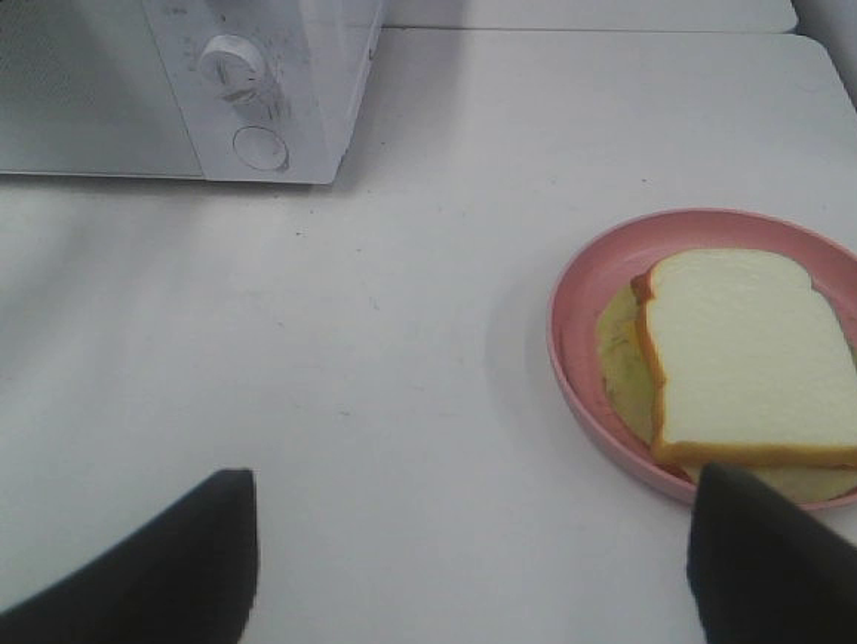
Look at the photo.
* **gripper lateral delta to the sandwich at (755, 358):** 14.7 cm right.
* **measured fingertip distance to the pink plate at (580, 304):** 33.8 cm.
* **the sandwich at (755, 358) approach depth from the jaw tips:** 24.0 cm.
